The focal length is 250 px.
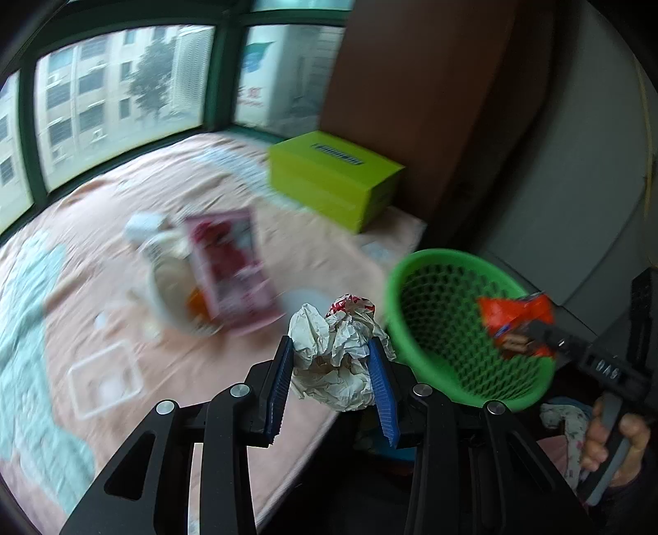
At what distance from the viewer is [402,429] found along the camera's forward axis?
6.4 centimetres

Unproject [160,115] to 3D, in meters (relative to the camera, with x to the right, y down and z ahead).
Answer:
(-0.508, -0.497, 0.515)

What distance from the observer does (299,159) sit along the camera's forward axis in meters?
0.380

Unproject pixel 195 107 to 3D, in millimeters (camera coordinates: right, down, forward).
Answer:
(-440, -574, 609)

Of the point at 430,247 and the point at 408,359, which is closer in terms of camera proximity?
the point at 408,359

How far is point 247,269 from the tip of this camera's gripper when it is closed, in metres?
0.152

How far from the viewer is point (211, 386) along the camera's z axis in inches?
7.99

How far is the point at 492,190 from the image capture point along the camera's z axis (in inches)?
25.80

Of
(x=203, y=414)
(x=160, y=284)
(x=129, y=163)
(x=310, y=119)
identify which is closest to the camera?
(x=203, y=414)

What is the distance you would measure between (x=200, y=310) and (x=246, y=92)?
1.050 meters

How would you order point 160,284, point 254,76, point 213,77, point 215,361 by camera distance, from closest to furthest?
point 160,284 → point 215,361 → point 213,77 → point 254,76

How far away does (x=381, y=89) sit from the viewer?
370 mm

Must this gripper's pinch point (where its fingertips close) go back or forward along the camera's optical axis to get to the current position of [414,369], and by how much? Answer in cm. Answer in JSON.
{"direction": "forward", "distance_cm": 9.2}

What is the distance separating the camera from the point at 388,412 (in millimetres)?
75

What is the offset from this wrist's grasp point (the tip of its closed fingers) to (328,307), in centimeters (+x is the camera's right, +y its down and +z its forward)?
(0.0, -0.2, 16.5)

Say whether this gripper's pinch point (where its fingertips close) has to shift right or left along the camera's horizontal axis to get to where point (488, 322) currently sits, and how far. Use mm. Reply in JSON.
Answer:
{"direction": "right", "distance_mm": 157}

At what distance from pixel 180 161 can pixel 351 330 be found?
0.616 m

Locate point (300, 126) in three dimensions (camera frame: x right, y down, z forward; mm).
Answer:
(-132, -725, 1032)

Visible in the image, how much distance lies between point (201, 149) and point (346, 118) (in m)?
0.401

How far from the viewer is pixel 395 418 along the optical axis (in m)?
0.070

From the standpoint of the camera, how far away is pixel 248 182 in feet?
1.532

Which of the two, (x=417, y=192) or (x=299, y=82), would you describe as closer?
(x=417, y=192)

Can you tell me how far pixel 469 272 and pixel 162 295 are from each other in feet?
1.421

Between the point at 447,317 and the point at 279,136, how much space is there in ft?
2.243

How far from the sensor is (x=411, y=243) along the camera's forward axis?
0.425 m

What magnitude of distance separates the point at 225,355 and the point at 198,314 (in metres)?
0.049

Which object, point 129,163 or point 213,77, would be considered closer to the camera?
point 129,163
